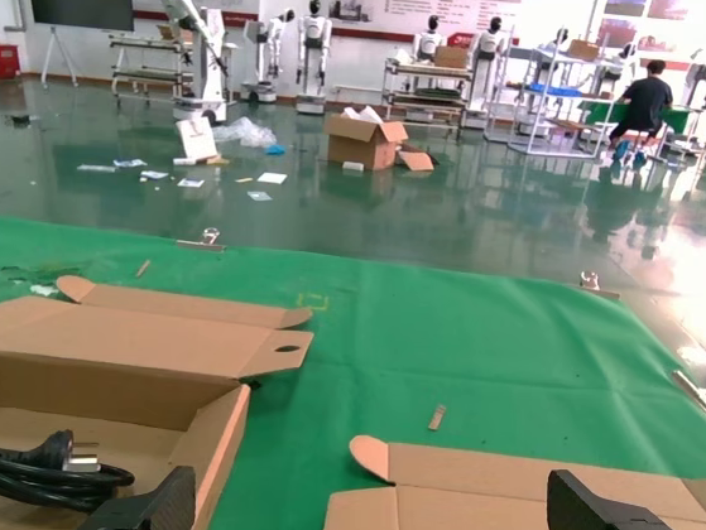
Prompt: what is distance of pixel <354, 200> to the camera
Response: It's 3.47m away.

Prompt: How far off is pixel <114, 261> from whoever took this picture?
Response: Maybe 0.66m.

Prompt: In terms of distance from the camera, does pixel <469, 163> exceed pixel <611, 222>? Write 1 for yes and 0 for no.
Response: 1

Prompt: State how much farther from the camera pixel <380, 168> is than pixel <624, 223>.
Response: The gap is 0.63m.

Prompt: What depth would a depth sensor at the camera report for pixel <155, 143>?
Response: Approximately 4.17m.

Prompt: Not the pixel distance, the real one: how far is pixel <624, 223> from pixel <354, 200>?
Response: Close to 1.94m.

